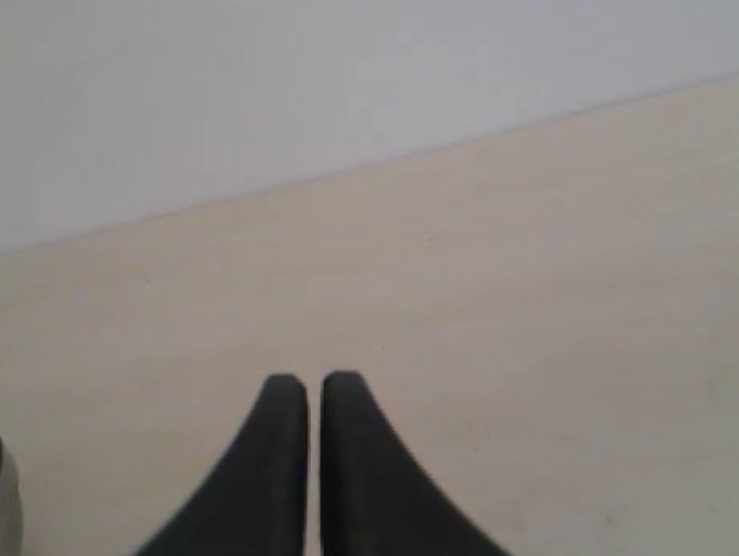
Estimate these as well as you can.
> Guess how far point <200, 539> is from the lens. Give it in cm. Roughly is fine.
8 centimeters
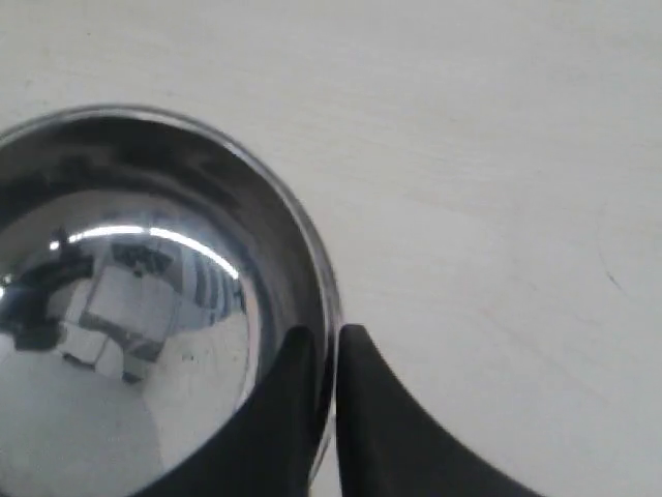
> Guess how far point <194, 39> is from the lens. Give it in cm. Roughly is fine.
26 centimeters
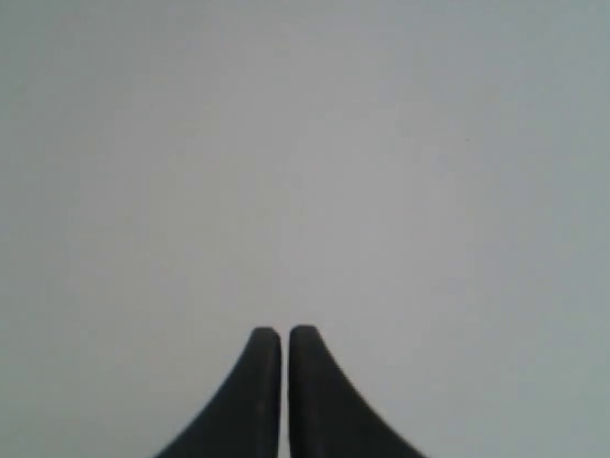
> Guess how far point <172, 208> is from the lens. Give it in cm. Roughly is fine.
44 centimeters
